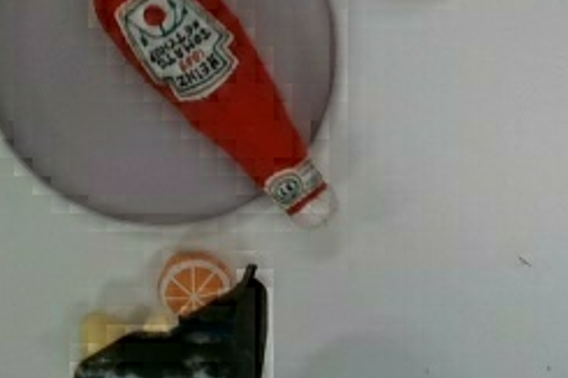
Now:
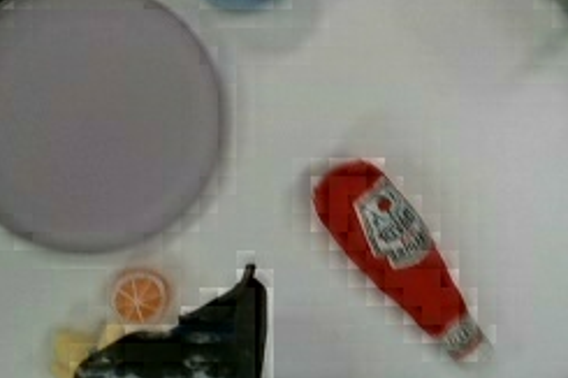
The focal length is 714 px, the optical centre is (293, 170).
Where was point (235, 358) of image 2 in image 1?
on the gripper
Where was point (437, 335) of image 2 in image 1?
out of view
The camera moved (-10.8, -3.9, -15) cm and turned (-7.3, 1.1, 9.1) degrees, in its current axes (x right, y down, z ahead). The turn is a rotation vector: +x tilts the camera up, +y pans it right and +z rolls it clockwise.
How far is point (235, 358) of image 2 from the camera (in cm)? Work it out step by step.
Match in image 1: it moves with the camera, so can't triangulate
Depth ≈ 11.5 cm
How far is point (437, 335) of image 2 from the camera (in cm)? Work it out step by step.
Match in image 1: out of view, so can't triangulate
Depth ≈ 62.2 cm
